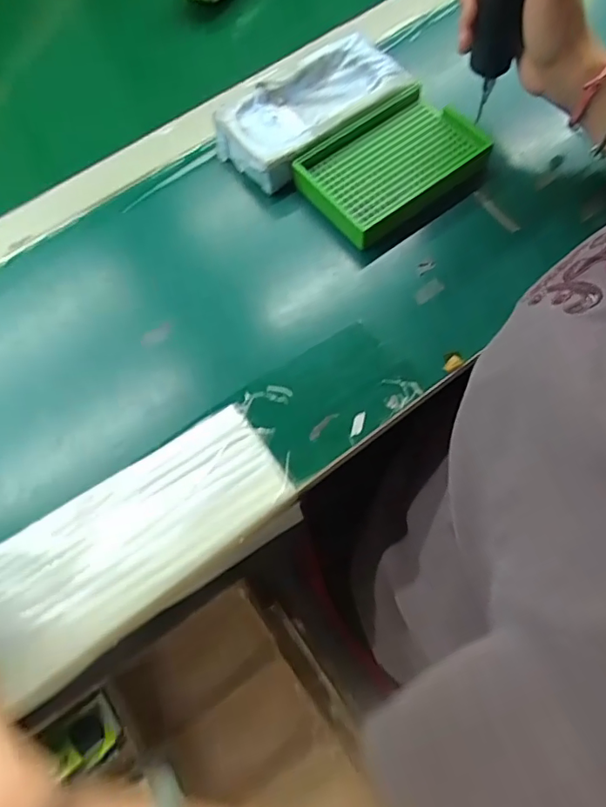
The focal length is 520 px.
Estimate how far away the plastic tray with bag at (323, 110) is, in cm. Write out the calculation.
Edges: (233, 166), (380, 50)
Physical span: about 15.9 cm
Span in the image = sqrt((380 - 233)^2 + (166 - 50)^2) = 187 px
Depth = focal length * physical span / span in the image = 520 * 15.9 / 187 = 44.2 cm
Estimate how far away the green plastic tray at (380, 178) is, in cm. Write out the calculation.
Edges: (321, 214), (464, 116)
Physical span: about 14.1 cm
Span in the image = sqrt((464 - 321)^2 + (214 - 116)^2) = 173 px
Depth = focal length * physical span / span in the image = 520 * 14.1 / 173 = 42.4 cm
